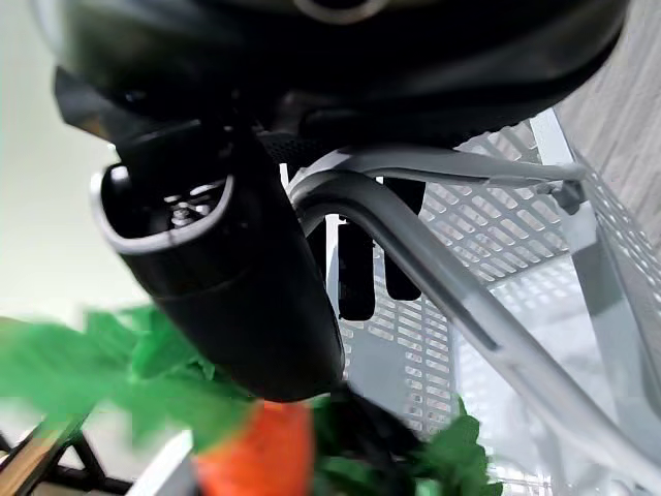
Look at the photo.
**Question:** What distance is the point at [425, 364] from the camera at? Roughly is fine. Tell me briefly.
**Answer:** The depth of the point at [425, 364] is 337 mm.

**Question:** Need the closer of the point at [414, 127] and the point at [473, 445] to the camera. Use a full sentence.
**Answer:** Comparing how far the point at [414, 127] and the point at [473, 445] are from the camera, the nearer is the point at [414, 127].

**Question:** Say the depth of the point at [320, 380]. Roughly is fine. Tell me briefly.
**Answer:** The depth of the point at [320, 380] is 82 mm.

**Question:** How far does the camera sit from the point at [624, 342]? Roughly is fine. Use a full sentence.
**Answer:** The z-distance from the camera to the point at [624, 342] is 133 mm.

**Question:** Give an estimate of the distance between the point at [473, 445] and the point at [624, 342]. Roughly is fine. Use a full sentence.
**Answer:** The straight-line distance between the point at [473, 445] and the point at [624, 342] is 84 mm.

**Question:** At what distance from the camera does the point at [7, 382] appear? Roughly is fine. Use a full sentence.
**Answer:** The distance from the camera to the point at [7, 382] is 100 mm.

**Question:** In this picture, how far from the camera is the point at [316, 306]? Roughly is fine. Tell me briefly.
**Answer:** The depth at the point at [316, 306] is 69 mm.

